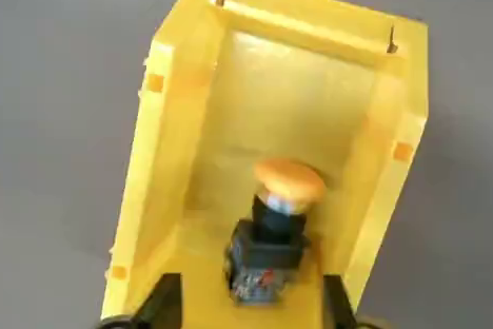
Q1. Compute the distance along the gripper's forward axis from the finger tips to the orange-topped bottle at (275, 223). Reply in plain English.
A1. Projected onto the approach axis, the distance from the fingertips to the orange-topped bottle at (275, 223) comes to 0.068m.

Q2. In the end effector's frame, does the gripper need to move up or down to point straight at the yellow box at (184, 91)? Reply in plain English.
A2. For pointing at the yellow box at (184, 91), the required vertical shift in the gripper's frame is up.

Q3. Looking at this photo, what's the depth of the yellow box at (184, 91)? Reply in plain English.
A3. The yellow box at (184, 91) is at a depth of 0.190m.

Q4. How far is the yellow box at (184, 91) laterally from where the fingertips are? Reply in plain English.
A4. For the fingers to line up with the yellow box at (184, 91), the hand should shift 0.034m left.

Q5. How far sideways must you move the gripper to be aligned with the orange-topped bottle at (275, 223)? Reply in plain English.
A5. The horizontal offset in the image from the tool tip to the orange-topped bottle at (275, 223) is 0.008m right.

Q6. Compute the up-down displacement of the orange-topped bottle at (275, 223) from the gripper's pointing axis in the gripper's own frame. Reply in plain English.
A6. Seen from the wrist camera, the orange-topped bottle at (275, 223) sits off the gripper axis vertically, at 0.008m up.

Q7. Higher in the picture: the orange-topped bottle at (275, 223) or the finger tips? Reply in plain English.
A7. The orange-topped bottle at (275, 223) is higher in the picture.

